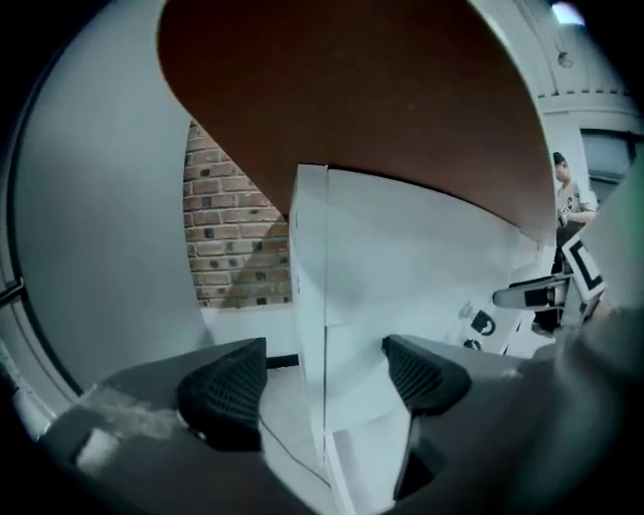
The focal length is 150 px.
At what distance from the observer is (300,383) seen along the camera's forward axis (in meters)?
0.59

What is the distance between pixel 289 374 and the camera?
2.063 ft

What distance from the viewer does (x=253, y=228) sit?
1.737 ft

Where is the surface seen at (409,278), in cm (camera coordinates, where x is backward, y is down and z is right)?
(-8.4, 1.1, 4.9)

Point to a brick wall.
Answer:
(236, 232)

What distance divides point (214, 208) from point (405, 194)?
0.62 m

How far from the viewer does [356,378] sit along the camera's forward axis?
0.09 m

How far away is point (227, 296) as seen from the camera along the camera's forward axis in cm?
56.3

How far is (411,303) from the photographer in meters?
0.09

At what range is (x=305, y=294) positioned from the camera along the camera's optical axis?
0.259 ft

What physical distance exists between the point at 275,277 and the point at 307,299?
1.835 feet

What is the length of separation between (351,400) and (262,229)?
1.849ft

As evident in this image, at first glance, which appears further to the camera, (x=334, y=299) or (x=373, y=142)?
(x=334, y=299)

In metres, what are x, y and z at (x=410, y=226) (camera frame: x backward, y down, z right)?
(-0.073, -0.018, 0.044)

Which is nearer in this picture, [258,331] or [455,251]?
[455,251]

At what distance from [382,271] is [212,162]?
2.202 feet

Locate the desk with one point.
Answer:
(352, 91)

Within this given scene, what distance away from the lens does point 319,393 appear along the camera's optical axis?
3.42 inches

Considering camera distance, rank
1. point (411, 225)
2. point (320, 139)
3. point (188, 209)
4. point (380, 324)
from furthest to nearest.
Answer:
1. point (188, 209)
2. point (380, 324)
3. point (411, 225)
4. point (320, 139)
